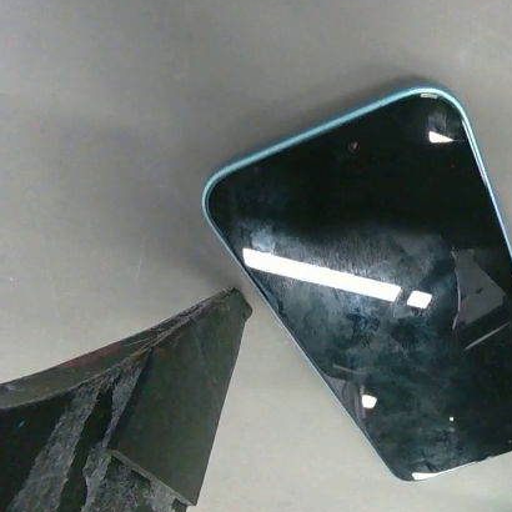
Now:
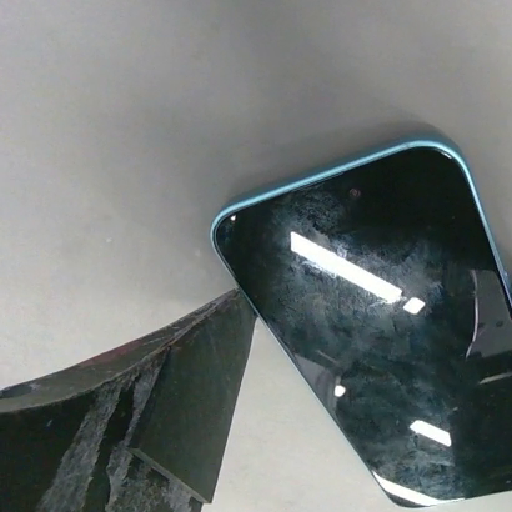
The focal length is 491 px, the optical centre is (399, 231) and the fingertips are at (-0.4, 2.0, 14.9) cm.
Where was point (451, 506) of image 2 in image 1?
[455, 473]
